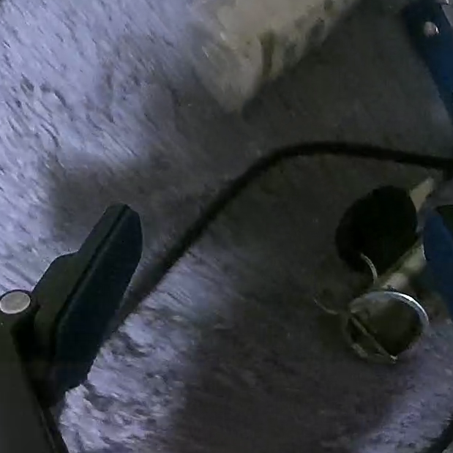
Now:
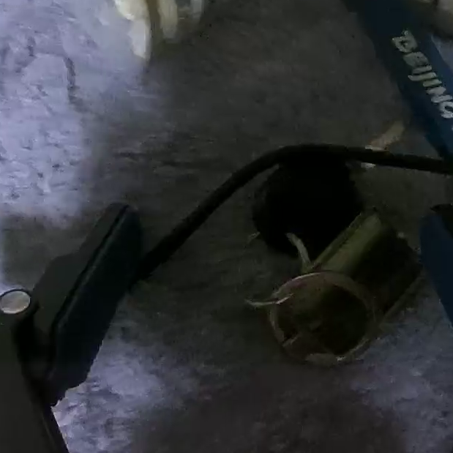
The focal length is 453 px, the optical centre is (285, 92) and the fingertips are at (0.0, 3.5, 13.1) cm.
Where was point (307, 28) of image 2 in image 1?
[383, 75]
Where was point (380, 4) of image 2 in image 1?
[446, 56]
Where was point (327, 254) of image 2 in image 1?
[390, 272]
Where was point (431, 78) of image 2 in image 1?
out of view
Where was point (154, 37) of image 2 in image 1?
[260, 81]
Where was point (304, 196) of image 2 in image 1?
[375, 223]
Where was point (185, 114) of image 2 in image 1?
[278, 147]
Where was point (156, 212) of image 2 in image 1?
[252, 233]
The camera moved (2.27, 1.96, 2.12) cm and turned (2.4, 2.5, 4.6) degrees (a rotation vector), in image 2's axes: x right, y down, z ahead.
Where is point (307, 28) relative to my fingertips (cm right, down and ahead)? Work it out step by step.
Match in image 1: (383, 75)
Lens distortion: small
Corrected for the turn = (383, 75) rotated by (-2.4, -2.5, -4.6) degrees = (362, 87)
Disparity in y = 87 - 28 = 59 px
Pixels from centre = 87 - 92 = -5 px
Depth = (focal length · move down - pixels from centre · move ahead) / disparity = (453 · 1.96 - (-5) · 2.12) / 59 = (887.88 - (-10.6)) / 59 = 898.48 / 59 = 15.2 cm
Right of the camera = (x - centre x) · depth / focal length = (307 - 285) · 15.2 / 453 = 0.7 cm
Down from the camera = (y - centre y) · depth / focal length = (28 - 92) · 15.2 / 453 = -2.1 cm
From the fingertips = (right, down, depth) - fingertips = (0.7, -2.1, 15.2) - (0.0, 3.5, 13.1) = (0.7, -5.6, 2.1) cm
Between the fingers? no
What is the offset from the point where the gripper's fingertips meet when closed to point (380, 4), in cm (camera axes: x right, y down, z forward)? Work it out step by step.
Match in image 1: (446, 56)
Lens distortion: small
Corrected for the turn = (446, 56) rotated by (-2.4, -2.5, -4.6) degrees = (421, 64)
Disparity in y = 64 - 4 = 60 px
Pixels from centre = 64 - 92 = -28 px
Depth = (focal length · move down - pixels from centre · move ahead) / disparity = (453 · 1.96 - (-28) · 2.12) / 60 = (887.88 - (-59.36)) / 60 = 947.24 / 60 = 15.8 cm
Right of the camera ≈ 3.4 cm
Down from the camera ≈ -3.2 cm
From the fingertips = (right, down, depth) - fingertips = (3.4, -3.2, 15.8) - (0.0, 3.5, 13.1) = (3.4, -6.7, 2.7) cm
Between the fingers? no
